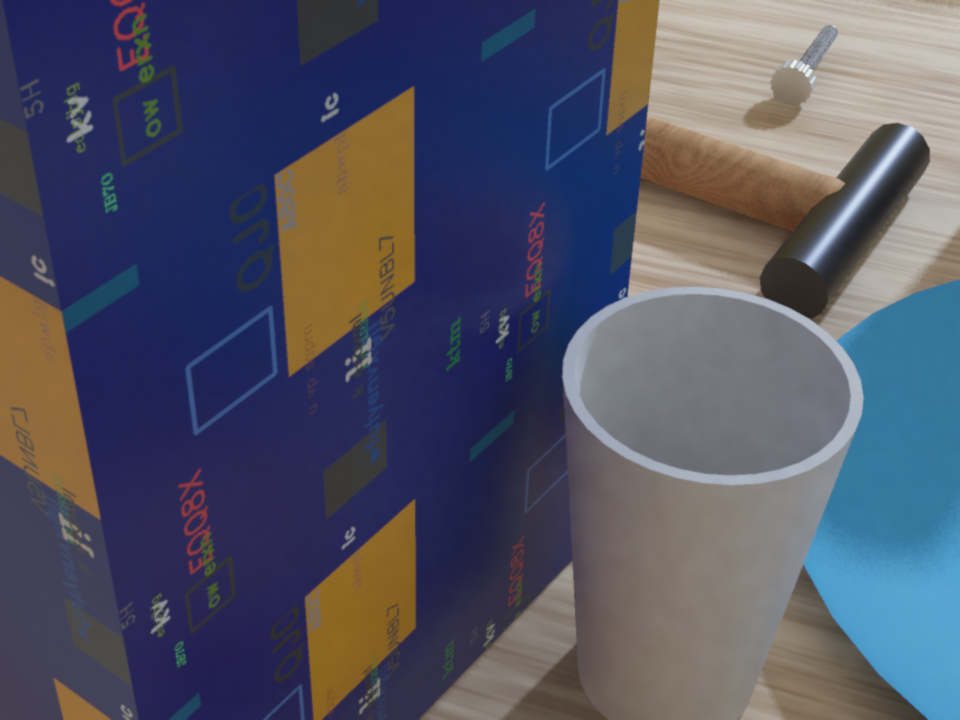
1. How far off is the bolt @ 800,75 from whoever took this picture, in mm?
691
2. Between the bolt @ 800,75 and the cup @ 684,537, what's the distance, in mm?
368
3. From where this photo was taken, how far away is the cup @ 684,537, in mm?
376
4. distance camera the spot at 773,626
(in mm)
419
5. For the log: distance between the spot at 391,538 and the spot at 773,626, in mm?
109
